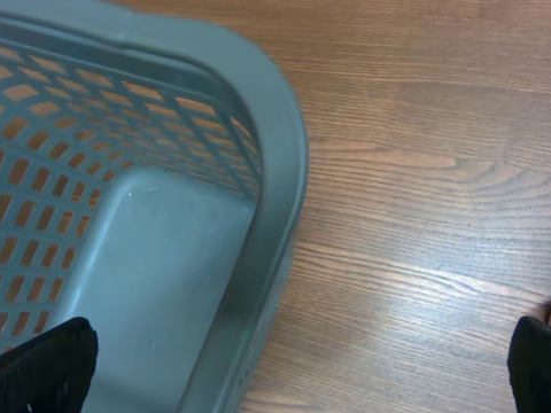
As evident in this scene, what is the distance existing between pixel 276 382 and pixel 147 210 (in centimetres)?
24.4

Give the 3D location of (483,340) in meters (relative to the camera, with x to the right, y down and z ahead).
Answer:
(0.206, 0.132, 0.356)

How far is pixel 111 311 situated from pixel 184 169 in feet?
0.623

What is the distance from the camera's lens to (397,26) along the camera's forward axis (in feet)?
1.446

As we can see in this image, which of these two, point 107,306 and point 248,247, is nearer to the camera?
point 248,247

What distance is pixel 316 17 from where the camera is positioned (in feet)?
1.535

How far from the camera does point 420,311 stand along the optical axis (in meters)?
0.374

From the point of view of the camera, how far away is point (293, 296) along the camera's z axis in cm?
40.6

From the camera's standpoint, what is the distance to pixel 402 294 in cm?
38.1

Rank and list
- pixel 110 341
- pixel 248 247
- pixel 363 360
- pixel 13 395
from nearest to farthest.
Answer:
pixel 13 395
pixel 248 247
pixel 363 360
pixel 110 341

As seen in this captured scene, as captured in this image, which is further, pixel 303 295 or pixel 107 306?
pixel 107 306

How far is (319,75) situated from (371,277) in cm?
24.6

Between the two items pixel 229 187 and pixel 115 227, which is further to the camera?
pixel 115 227

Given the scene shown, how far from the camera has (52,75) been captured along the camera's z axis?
0.256 meters

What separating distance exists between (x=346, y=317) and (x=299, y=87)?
0.273 m

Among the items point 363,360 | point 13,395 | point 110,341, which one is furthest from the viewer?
point 110,341

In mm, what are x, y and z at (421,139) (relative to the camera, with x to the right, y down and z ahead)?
(163, -75, 408)

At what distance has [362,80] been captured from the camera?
43.7cm

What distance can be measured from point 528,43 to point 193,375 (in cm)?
48.0

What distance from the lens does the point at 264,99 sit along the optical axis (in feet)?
0.491

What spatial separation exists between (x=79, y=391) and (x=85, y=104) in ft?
0.841

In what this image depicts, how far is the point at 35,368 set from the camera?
0.251ft

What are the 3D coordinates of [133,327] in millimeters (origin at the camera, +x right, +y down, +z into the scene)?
(-160, 137, 428)
